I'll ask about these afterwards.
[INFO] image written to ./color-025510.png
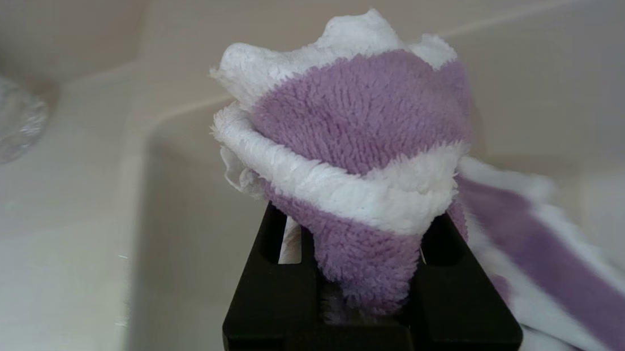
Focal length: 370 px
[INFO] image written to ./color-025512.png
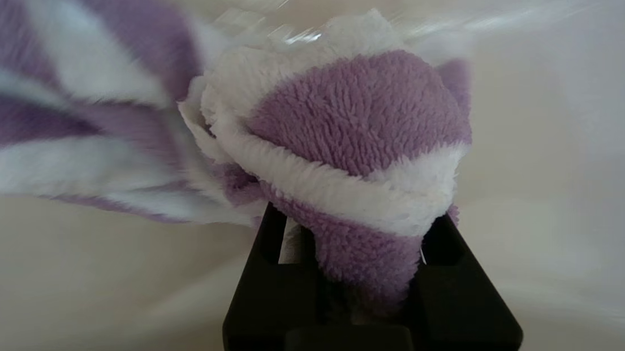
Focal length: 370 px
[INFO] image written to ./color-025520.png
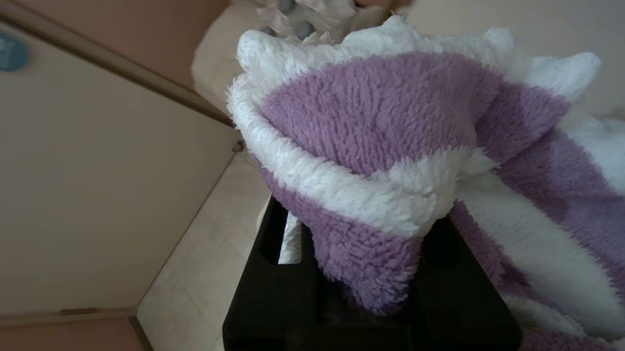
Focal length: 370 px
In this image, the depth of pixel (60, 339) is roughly 54.6 inches.
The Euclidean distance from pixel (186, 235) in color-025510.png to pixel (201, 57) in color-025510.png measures 4.6 inches.
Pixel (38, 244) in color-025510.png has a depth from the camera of 11.6 inches.
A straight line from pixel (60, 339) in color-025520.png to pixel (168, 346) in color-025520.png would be 15.4 inches long.
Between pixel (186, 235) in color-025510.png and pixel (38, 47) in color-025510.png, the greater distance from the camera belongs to pixel (38, 47) in color-025510.png.
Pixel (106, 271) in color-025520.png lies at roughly 57.6 inches from the camera.
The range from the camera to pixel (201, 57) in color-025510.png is 9.5 inches.
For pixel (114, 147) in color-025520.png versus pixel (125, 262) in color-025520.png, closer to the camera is pixel (114, 147) in color-025520.png.
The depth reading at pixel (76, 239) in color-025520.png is 51.6 inches.
